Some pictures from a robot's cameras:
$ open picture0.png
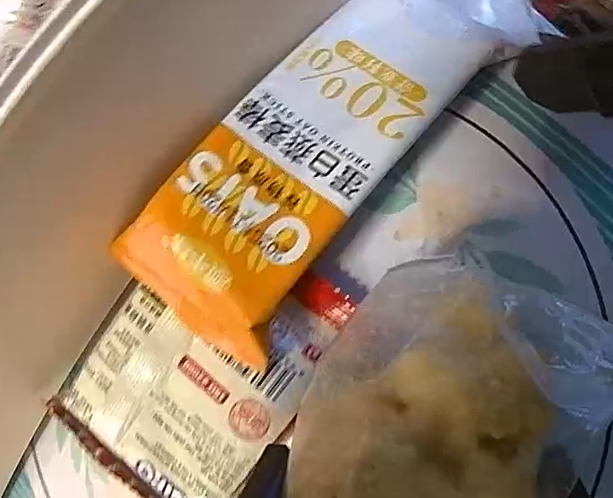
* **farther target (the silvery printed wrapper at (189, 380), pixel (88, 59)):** silvery printed wrapper at (189, 380)
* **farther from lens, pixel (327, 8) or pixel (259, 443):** pixel (327, 8)
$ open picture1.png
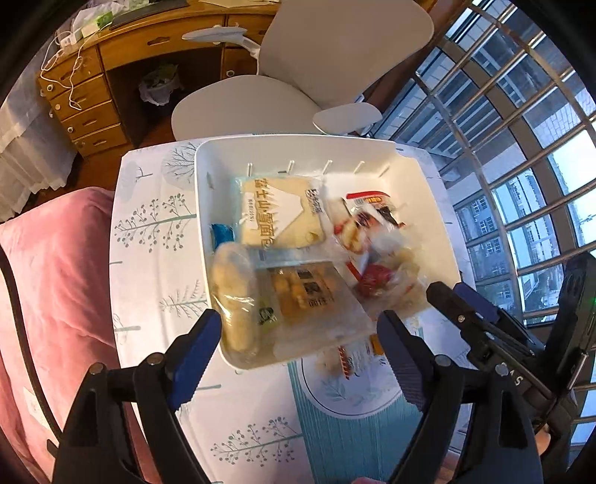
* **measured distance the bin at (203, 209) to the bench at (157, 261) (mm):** 110
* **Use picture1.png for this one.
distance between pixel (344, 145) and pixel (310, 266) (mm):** 176
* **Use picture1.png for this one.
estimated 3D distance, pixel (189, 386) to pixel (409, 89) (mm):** 940
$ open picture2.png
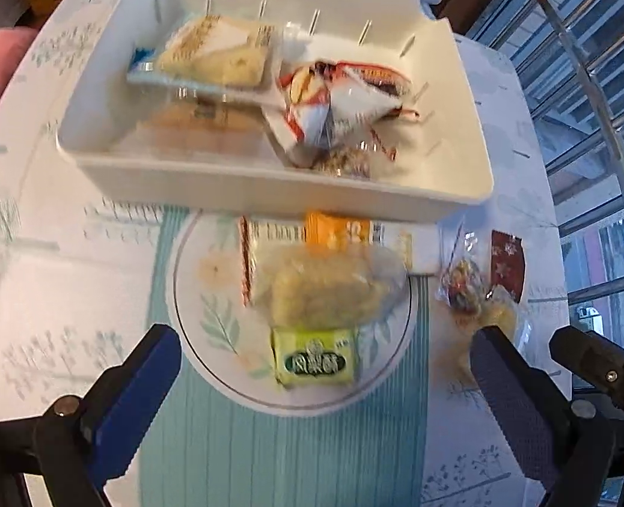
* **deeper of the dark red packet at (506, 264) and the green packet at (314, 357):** dark red packet
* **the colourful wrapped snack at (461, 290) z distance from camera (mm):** 287
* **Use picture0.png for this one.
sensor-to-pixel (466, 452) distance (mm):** 84
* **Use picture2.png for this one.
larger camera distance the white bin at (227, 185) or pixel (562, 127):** pixel (562, 127)
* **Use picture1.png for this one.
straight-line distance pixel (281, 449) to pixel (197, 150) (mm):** 386
